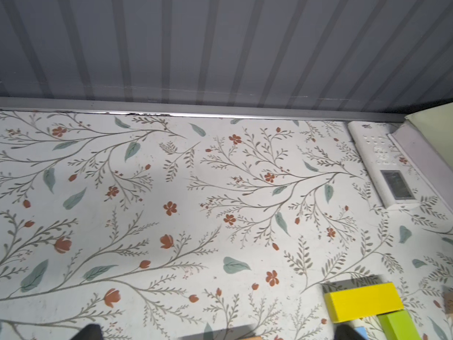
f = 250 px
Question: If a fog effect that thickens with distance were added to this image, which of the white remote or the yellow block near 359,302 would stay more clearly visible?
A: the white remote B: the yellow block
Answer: B

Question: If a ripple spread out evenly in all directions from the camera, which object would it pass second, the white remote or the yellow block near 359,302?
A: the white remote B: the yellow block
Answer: A

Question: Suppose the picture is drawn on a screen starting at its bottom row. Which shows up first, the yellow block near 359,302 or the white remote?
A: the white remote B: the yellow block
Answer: B

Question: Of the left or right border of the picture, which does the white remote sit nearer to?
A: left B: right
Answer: B

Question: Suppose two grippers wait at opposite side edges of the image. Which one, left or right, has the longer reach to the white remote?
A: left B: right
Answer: A

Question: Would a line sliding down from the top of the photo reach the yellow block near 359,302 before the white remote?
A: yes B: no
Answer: B

